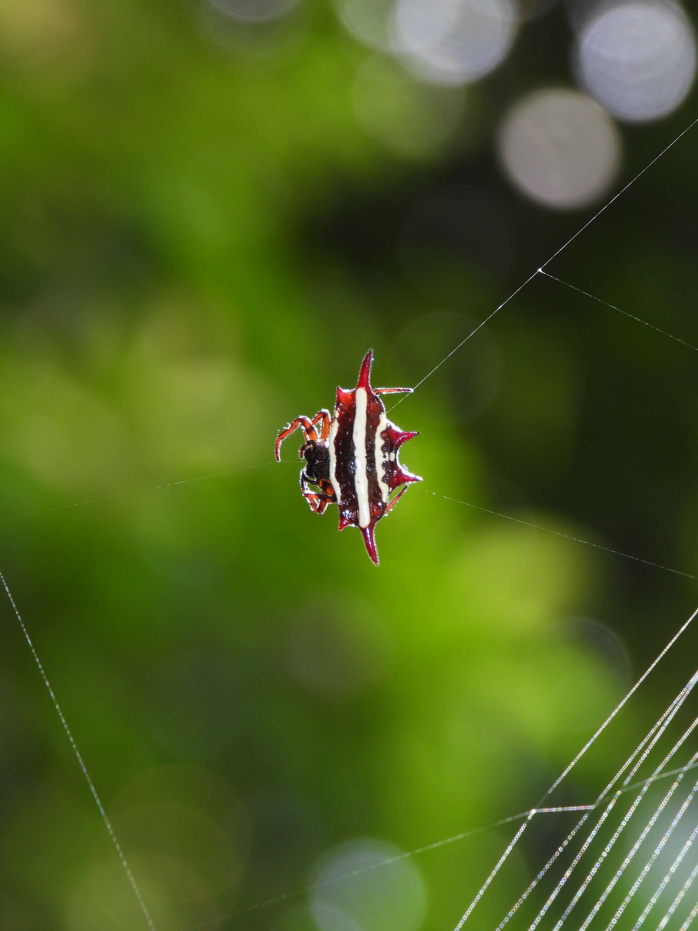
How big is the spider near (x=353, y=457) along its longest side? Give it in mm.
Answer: about 13 millimetres
